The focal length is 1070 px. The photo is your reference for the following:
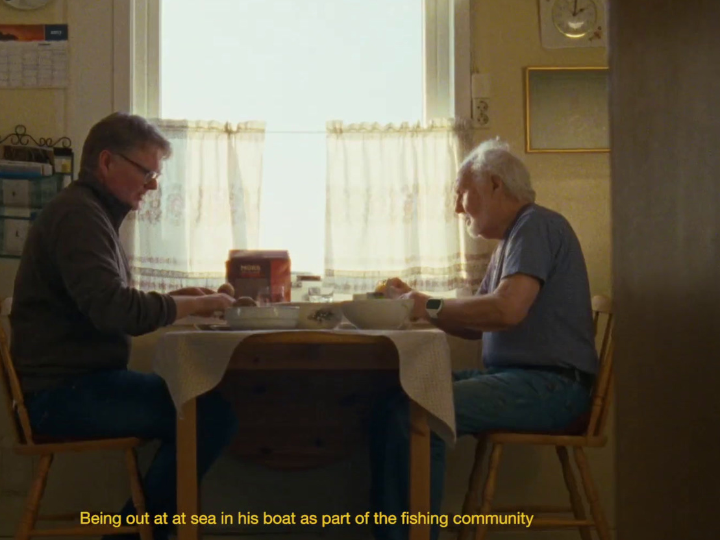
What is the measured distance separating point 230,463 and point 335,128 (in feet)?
3.53

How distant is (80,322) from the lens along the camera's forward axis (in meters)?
2.50

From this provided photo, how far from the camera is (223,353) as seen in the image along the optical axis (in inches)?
88.3

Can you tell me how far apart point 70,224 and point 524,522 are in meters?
1.50

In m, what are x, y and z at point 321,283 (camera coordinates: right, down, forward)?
(-0.12, 0.04, 3.27)

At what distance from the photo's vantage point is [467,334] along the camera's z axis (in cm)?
306

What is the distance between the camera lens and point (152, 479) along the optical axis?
263 centimetres

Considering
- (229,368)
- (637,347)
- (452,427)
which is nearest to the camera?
(637,347)

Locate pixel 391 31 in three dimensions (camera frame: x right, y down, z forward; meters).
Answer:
(0.10, -0.77, 3.46)

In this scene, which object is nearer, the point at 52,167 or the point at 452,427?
the point at 452,427

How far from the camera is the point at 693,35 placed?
2.60 feet

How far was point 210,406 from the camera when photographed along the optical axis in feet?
8.85

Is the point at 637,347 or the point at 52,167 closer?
the point at 637,347

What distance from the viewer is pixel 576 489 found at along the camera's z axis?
290 cm

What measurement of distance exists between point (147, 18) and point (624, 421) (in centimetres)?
271

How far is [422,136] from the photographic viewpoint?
3321 mm

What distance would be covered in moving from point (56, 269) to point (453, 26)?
61.1 inches

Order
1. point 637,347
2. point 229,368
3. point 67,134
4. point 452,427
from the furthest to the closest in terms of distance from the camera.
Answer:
point 67,134 > point 229,368 > point 452,427 > point 637,347

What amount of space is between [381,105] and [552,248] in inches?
37.9

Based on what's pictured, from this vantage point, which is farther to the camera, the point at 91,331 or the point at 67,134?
the point at 67,134

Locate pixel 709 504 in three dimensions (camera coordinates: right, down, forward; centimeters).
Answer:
(25, 17, 78)

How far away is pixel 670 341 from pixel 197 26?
9.19 feet

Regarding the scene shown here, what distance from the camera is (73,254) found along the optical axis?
2.44m
